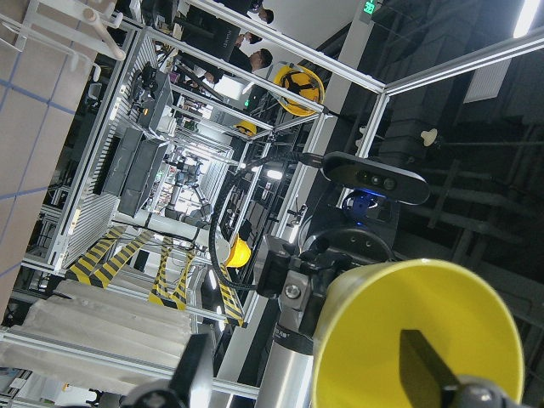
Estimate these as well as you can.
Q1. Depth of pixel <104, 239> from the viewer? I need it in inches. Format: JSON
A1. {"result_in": 97.7}

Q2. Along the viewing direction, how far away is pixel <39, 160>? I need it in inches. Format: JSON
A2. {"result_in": 40.9}

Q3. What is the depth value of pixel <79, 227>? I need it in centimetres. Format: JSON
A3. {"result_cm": 188.4}

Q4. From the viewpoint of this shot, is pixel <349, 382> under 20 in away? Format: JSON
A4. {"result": true}

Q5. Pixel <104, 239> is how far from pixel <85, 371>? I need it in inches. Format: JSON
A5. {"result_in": 30.6}

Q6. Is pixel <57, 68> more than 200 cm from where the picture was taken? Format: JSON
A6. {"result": false}

